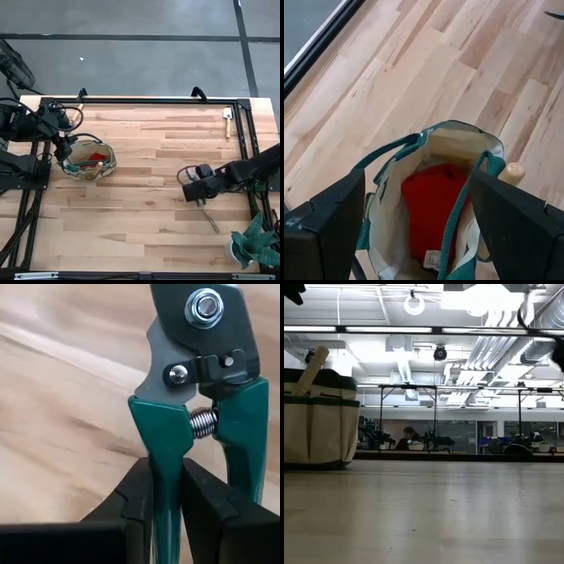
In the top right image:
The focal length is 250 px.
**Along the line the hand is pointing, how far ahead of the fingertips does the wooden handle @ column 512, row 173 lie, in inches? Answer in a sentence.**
To be level with the wooden handle @ column 512, row 173, the gripper must still advance 4.0 in.

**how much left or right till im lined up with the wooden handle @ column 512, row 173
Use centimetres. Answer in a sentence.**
To be in line with the wooden handle @ column 512, row 173, the fingertips should slide 9.3 cm to the right.

